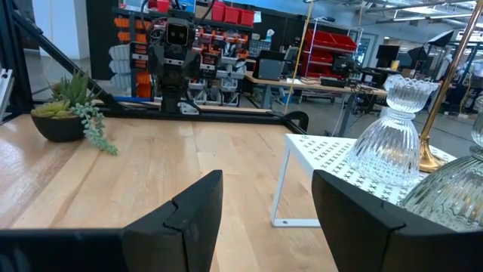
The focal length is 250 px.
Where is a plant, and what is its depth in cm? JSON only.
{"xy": [86, 110], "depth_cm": 51.0}
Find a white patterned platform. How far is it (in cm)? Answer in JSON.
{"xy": [319, 151], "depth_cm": 27.7}
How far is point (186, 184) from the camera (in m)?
0.42
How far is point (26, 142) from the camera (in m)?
0.49
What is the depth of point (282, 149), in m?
0.62
